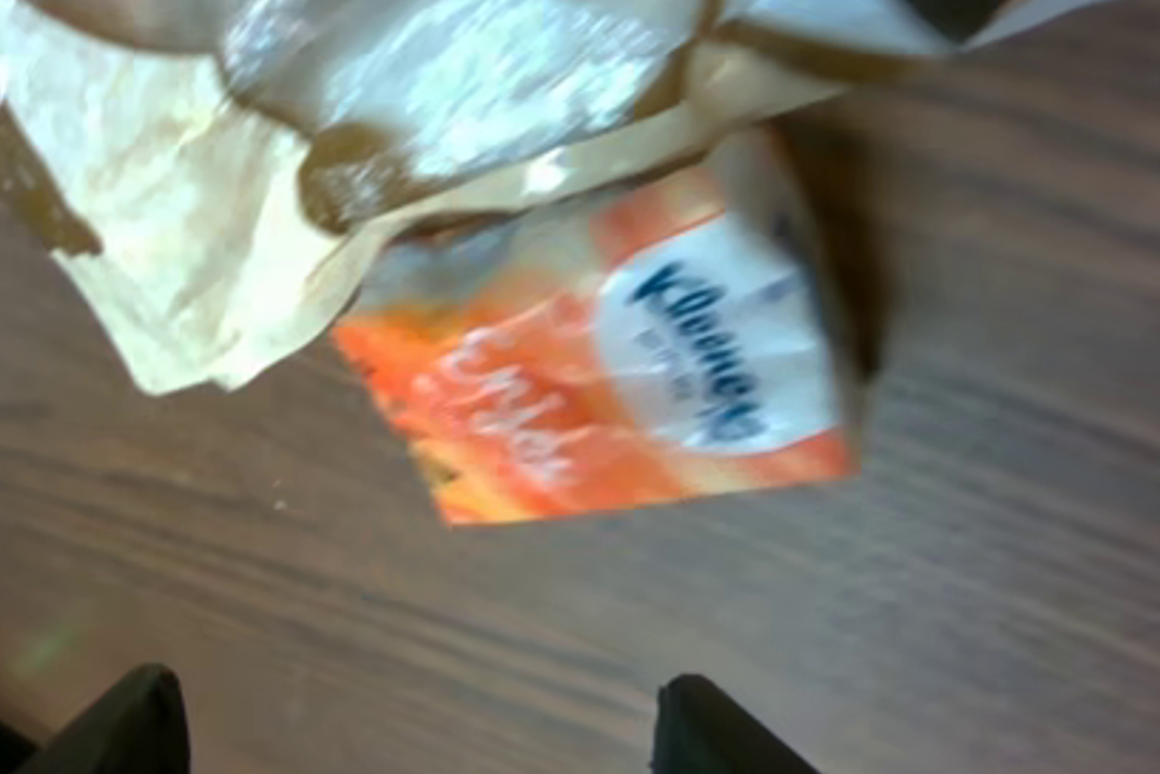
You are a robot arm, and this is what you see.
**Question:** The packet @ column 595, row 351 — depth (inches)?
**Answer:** Maybe 5.1 inches.

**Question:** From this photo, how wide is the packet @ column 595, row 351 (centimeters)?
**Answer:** My estimate is 4.8 centimeters.

